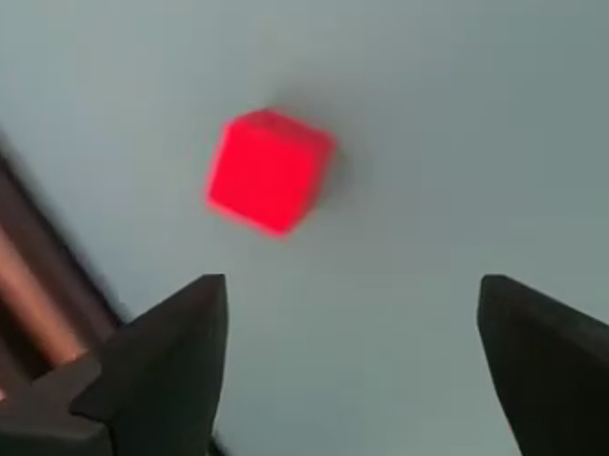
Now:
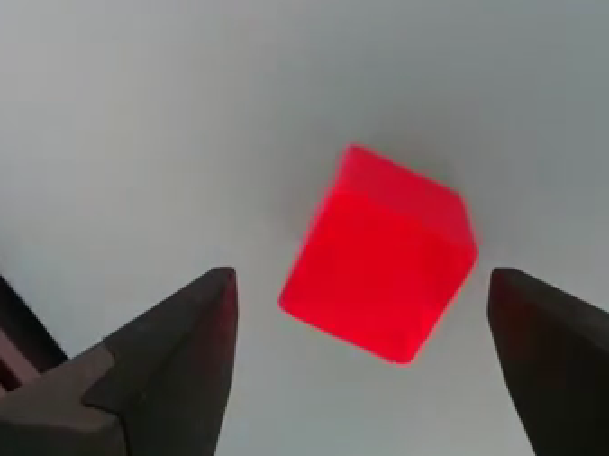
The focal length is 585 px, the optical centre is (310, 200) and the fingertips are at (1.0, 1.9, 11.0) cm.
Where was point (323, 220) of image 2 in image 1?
[232, 145]
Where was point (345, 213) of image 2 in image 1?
[249, 143]
